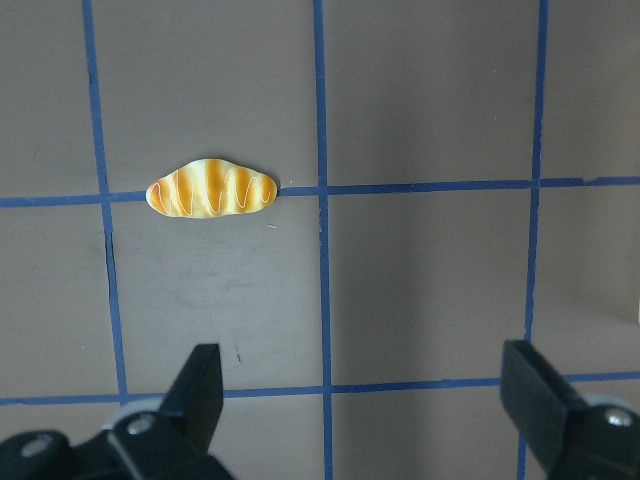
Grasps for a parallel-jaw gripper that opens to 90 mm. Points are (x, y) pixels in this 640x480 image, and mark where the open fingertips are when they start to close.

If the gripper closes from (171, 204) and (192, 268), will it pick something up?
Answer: No

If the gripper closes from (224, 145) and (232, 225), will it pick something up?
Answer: Yes

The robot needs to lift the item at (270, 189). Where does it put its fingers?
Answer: [[208, 148], [220, 224]]

